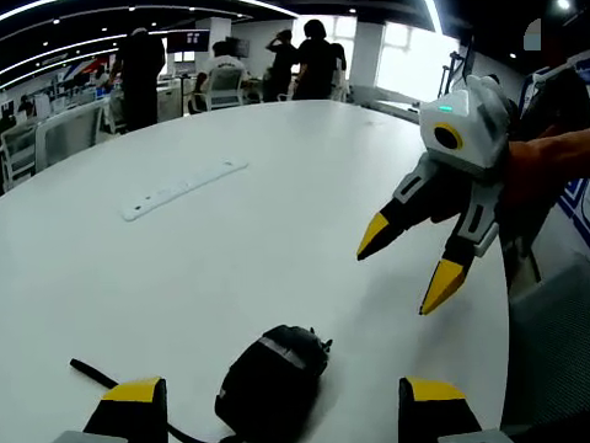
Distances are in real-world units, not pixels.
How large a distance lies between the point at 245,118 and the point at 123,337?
90.0cm

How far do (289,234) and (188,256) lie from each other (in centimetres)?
14.2

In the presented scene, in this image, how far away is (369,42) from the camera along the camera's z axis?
4198 millimetres

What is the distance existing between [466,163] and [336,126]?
86.7 cm

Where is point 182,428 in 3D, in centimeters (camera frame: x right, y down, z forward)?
(-9.1, 16.1, 14.3)

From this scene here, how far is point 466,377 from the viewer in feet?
0.646

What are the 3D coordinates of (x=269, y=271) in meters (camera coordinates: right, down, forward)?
(-0.030, 0.059, 0.303)

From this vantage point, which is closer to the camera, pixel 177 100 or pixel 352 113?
pixel 352 113

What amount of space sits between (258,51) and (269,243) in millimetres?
6296

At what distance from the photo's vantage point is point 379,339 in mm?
238

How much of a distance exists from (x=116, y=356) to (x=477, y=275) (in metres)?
0.500

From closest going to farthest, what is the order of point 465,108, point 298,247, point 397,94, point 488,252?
point 465,108 < point 298,247 < point 488,252 < point 397,94

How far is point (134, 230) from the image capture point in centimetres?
33.7

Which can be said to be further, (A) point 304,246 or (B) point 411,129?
(B) point 411,129

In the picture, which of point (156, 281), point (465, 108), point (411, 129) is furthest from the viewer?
point (411, 129)

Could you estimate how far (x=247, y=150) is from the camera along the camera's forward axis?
634 mm

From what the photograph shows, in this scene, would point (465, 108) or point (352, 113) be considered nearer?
point (465, 108)

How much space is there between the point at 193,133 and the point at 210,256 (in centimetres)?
58.5

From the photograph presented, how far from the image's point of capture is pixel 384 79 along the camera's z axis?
14.397 feet

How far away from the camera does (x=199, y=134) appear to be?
0.733 metres

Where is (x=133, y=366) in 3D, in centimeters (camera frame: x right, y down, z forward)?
(-15.2, 12.9, 17.9)

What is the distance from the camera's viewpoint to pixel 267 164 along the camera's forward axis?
0.570 m

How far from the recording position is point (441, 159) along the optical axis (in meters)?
0.216
